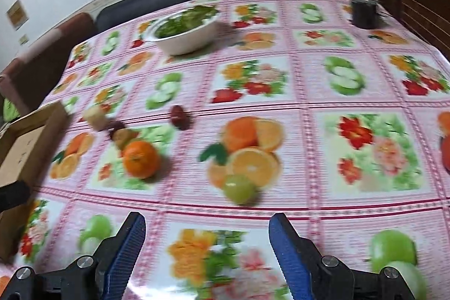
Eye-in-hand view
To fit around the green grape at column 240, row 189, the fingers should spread 25mm.
